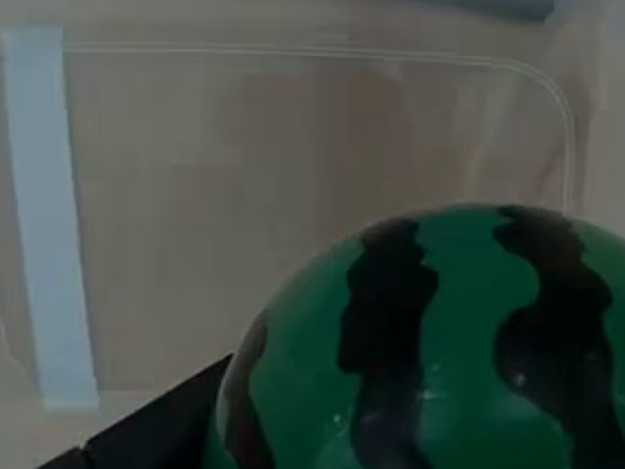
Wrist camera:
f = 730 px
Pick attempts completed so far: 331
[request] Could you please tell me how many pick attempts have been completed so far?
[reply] 331 pick attempts
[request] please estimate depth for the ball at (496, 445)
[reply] Roughly 5.8 cm
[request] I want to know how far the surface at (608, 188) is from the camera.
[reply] Roughly 16.6 cm
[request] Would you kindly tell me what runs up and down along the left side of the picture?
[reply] A pale blue, tape-like strip.
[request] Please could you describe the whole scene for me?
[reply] A glossy green ball with dark, wavy stripes like a watermelon's fills the lower right, with a black object beside it at the lower left. Behind it is a dim beige surface with a pale, round-cornered outline and a light blue strip on the left. Part of a dark bluish-grey object shows at the top edge.
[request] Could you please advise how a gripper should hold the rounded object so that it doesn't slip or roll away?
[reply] Grip gently around its widest part.
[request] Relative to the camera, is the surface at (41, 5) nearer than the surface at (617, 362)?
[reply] Nope
